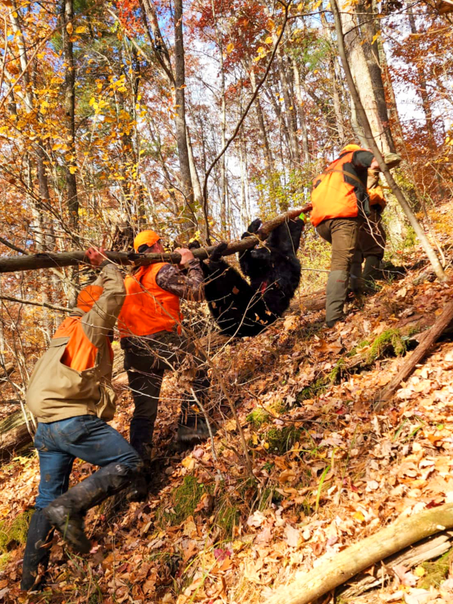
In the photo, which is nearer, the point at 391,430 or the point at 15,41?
the point at 391,430

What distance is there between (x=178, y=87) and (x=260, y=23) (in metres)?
10.8

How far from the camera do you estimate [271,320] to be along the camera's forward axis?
227 inches

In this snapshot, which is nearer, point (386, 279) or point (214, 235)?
point (386, 279)

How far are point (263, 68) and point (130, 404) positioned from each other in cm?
1713

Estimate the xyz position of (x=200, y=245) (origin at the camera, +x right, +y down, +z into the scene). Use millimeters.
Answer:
(-382, -791, 5783)

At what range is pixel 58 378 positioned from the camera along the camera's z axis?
138 inches

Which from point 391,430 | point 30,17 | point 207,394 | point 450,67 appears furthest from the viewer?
point 450,67

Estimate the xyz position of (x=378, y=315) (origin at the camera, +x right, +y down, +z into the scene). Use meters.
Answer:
(1.71, 0.15, 4.81)

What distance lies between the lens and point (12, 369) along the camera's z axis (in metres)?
6.83

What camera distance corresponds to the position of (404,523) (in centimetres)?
253

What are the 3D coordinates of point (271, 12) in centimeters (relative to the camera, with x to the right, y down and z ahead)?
(166, -1089, 1559)

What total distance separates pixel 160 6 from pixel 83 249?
9.63m

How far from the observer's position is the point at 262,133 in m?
18.5

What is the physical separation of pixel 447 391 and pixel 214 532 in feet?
7.10

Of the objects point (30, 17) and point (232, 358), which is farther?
point (30, 17)

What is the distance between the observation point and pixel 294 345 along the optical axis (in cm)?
541

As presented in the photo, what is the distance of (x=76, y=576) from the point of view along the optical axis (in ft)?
11.9

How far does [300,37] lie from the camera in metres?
13.8

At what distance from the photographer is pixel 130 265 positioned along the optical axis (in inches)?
167

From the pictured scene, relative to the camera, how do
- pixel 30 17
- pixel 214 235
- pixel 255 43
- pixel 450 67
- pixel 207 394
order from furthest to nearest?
pixel 255 43 > pixel 450 67 > pixel 30 17 > pixel 214 235 > pixel 207 394

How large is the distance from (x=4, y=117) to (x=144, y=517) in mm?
6715

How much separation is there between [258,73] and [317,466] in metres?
18.8
